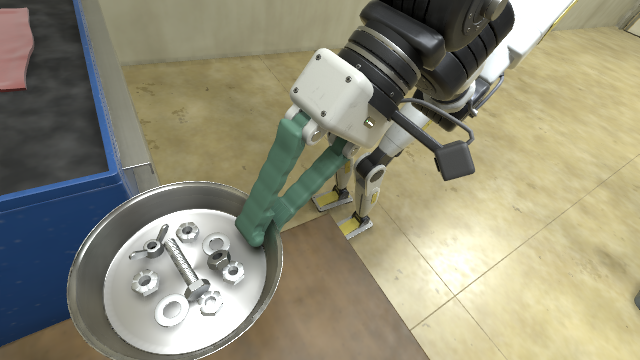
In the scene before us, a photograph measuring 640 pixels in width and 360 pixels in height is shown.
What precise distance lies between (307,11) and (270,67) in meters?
0.596

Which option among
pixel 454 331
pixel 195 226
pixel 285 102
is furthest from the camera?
pixel 285 102

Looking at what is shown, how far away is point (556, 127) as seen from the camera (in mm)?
2734

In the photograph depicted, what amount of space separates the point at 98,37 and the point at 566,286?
2.198m

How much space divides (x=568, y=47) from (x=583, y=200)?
13.617 ft

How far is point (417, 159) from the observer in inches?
78.74

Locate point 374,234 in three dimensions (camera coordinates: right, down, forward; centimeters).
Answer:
(29.1, 29.1, 151.4)

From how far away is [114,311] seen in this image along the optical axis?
21.3 centimetres

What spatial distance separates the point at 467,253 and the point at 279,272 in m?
1.599

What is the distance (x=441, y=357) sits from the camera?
117.8 cm

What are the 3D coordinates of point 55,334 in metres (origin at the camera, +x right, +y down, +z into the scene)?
(-0.255, 0.149, 0.274)

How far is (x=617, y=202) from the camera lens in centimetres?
212.9

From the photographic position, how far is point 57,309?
439 millimetres

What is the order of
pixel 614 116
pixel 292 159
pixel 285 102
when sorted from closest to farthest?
1. pixel 292 159
2. pixel 285 102
3. pixel 614 116

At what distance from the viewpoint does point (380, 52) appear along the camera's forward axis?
0.643 feet

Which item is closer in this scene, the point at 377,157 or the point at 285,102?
the point at 377,157

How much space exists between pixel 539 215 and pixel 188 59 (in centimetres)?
277.6

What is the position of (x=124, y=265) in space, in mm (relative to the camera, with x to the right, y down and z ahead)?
(-162, 71, 235)

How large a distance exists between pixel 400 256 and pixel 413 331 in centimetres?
34.9

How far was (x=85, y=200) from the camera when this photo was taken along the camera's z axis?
0.326m

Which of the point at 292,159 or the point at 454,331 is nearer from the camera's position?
the point at 292,159

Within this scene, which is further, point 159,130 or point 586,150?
point 586,150

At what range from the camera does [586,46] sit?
4.968 meters
